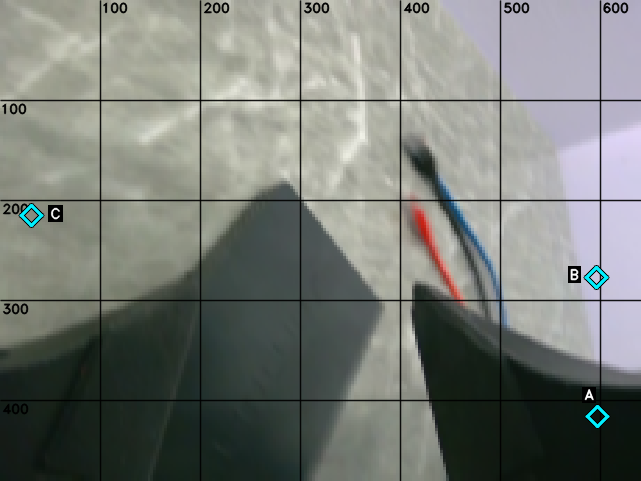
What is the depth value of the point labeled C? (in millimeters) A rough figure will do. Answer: 143 millimetres.
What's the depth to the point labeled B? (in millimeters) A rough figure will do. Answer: 724 millimetres.
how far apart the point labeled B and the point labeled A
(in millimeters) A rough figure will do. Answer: 829 millimetres.
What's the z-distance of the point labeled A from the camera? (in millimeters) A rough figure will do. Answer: 51 millimetres.
